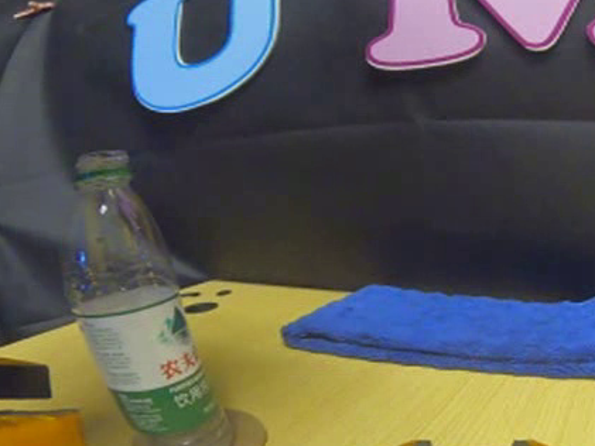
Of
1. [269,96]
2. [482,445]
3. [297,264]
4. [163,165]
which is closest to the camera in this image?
[482,445]

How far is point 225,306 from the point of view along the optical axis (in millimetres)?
582

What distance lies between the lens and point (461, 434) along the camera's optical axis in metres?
0.213

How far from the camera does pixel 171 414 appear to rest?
20.7cm

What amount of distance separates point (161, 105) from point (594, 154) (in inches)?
24.71

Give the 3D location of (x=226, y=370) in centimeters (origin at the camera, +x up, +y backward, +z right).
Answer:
(-14.4, -36.9, -7.3)

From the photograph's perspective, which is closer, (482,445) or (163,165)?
(482,445)

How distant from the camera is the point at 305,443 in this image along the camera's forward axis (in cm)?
23.5

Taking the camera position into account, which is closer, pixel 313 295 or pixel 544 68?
pixel 544 68

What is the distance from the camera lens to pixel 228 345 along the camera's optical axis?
0.436 metres

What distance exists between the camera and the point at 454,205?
0.427 metres

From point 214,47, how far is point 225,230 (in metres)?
0.325

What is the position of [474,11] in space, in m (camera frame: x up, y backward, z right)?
(0.247, -0.345, 0.138)

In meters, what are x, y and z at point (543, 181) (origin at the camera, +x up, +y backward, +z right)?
(0.053, -0.360, 0.228)

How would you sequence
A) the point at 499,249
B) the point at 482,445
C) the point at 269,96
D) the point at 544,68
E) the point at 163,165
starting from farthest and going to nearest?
1. the point at 163,165
2. the point at 269,96
3. the point at 499,249
4. the point at 544,68
5. the point at 482,445

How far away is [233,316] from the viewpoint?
1.740ft

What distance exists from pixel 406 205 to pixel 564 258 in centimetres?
18.3

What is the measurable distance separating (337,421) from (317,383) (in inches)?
2.54

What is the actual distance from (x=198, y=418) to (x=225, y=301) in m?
0.396

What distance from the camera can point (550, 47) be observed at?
31.2 cm

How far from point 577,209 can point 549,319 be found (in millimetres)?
128

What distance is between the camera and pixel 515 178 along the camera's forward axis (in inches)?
14.87

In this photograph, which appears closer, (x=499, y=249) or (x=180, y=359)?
(x=180, y=359)
